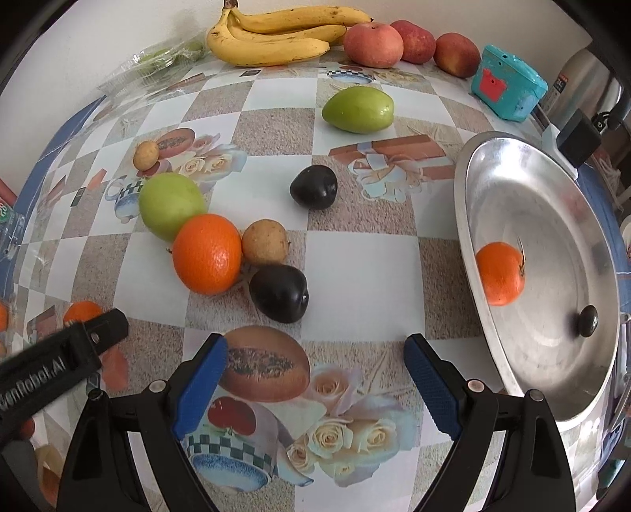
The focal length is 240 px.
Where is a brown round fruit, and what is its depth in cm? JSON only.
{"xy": [264, 240], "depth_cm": 10.8}
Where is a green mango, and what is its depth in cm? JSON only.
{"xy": [358, 109], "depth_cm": 13.6}
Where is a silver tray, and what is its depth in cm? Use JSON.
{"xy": [511, 192], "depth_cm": 14.6}
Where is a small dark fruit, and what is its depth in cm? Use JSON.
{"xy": [314, 187], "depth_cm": 12.4}
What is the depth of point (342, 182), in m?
0.147
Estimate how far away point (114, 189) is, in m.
0.156
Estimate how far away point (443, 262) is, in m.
0.129
